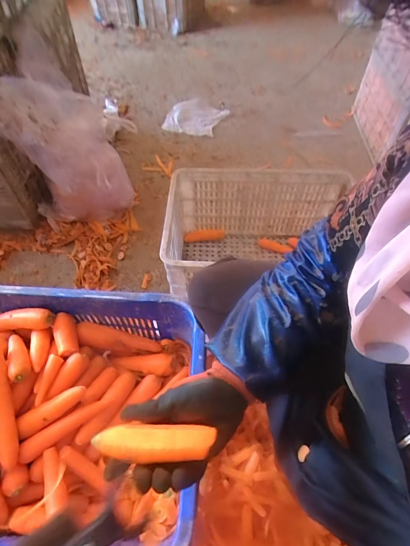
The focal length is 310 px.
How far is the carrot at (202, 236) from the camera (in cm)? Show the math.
Edges: (184, 236), (225, 234)
Actual size ≈ 14.5 cm
Size in the image = √((225 − 184)² + (236 − 234)²) = 41 px
Distance from the camera = focal length × actual size ÷ size in the image = 310 × 14.5 ÷ 41 = 109.6 cm
